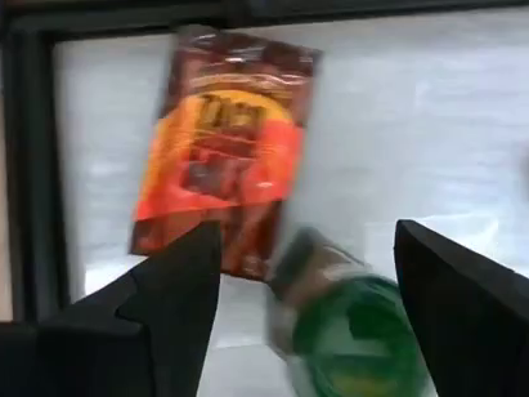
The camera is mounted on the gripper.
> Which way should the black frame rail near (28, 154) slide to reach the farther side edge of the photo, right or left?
Right
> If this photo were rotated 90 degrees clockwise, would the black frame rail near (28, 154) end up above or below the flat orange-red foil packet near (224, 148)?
Above
